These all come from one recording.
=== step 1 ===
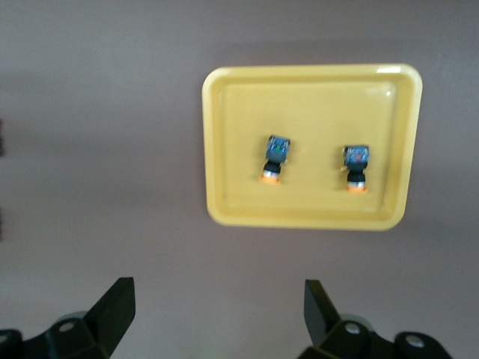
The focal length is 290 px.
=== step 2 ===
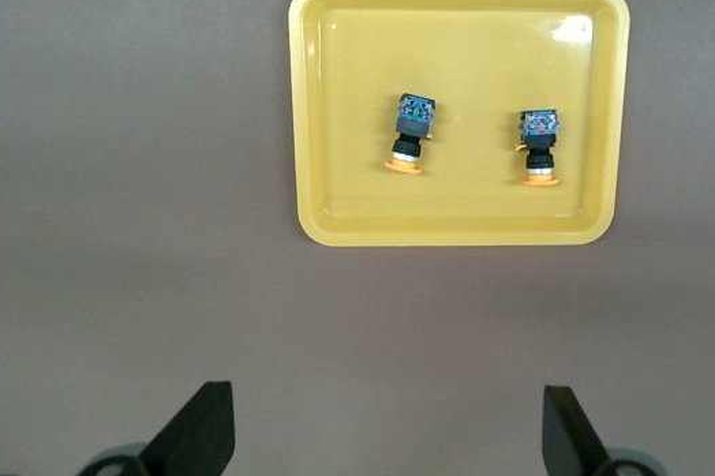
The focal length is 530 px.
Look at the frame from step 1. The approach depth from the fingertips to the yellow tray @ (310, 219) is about 33.6 cm.
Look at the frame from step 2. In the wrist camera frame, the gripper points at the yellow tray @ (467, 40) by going up.
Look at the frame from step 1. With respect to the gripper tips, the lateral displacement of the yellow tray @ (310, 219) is 13.5 cm to the right.
